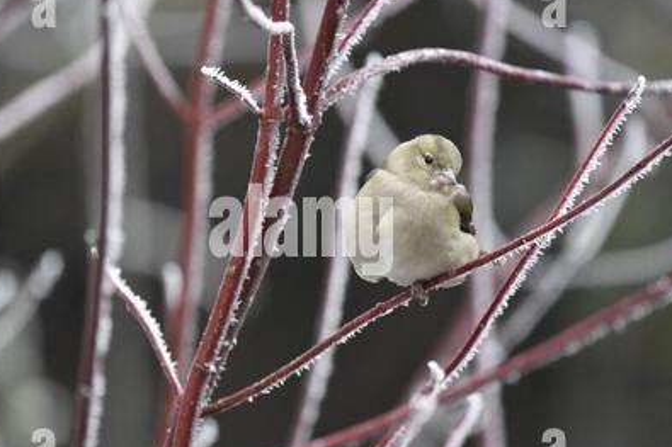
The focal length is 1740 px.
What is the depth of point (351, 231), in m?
1.161
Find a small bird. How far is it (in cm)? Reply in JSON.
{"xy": [412, 216], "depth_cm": 116.1}
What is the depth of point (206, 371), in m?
0.898
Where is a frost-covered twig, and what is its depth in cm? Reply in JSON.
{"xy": [104, 245], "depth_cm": 94.9}
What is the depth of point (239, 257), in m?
0.894
